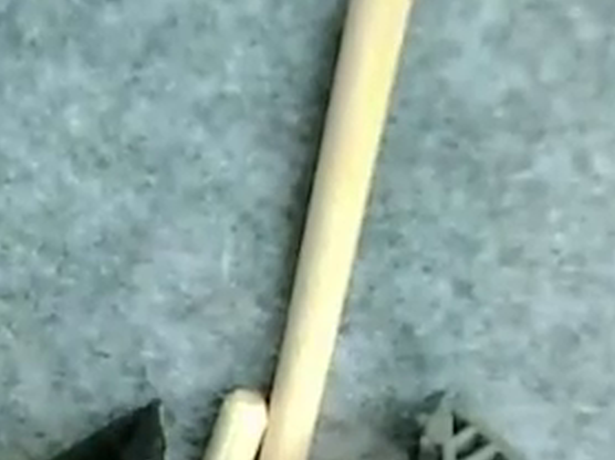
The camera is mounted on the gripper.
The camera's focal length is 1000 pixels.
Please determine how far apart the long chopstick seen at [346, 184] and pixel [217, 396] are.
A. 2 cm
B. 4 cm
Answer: B
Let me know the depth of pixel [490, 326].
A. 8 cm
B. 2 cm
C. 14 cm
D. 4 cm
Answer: C
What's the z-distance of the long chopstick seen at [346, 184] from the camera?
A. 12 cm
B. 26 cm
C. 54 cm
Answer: A
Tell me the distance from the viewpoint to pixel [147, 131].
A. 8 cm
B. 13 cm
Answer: B
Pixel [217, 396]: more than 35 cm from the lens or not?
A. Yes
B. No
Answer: B
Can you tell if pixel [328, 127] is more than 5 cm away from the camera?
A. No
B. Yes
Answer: B
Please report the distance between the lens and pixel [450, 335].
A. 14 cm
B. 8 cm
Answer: A
